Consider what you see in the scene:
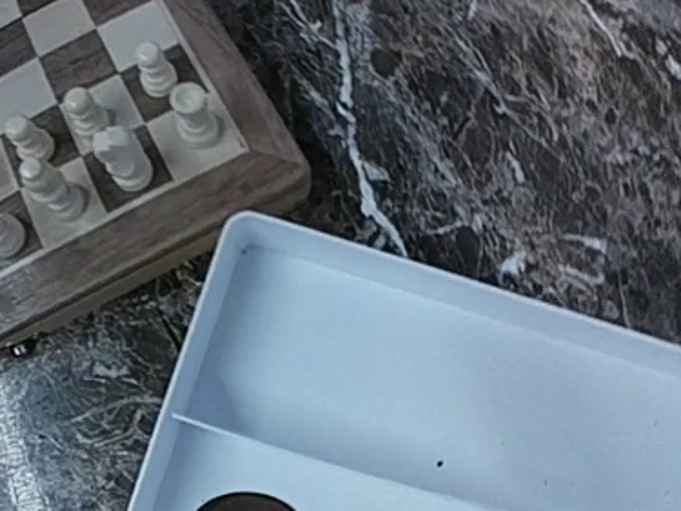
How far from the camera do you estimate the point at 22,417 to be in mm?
237

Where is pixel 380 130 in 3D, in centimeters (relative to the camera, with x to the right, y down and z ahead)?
(1.9, -5.8, 28.6)

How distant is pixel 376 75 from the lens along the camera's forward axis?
0.293 m

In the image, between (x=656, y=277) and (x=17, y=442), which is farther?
(x=656, y=277)

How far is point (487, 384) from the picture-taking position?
0.848ft

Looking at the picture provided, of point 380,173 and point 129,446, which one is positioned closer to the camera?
point 129,446

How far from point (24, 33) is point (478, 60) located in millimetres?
224

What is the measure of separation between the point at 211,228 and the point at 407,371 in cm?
10.0

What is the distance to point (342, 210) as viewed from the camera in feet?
0.899

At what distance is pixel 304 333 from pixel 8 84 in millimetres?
176

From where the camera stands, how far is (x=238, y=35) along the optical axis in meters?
0.294

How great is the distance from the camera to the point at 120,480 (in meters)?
0.235

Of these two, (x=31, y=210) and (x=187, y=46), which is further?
(x=187, y=46)

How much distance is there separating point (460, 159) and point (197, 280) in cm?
13.2

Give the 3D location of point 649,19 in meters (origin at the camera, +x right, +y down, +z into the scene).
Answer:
(0.186, -0.137, 0.322)

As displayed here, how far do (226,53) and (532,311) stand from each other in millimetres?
169

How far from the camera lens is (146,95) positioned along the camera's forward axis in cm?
25.4

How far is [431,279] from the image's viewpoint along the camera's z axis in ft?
0.787

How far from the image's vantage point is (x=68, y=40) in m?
0.258

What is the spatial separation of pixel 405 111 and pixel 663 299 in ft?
0.508

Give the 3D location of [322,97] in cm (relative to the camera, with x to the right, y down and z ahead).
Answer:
(-0.8, -7.4, 28.8)
